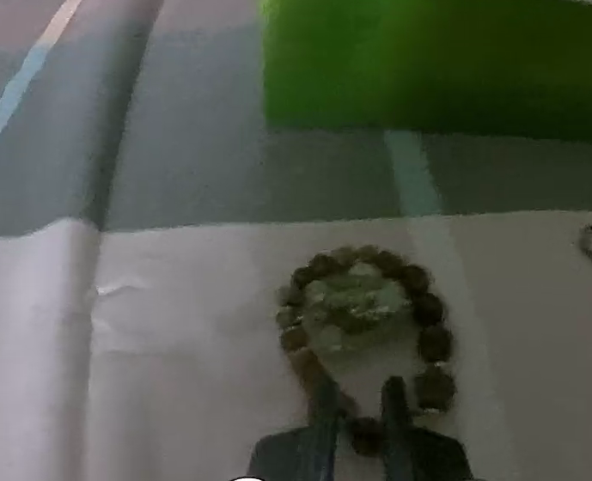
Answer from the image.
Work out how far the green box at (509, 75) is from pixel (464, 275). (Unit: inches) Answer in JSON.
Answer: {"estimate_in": 3.6}
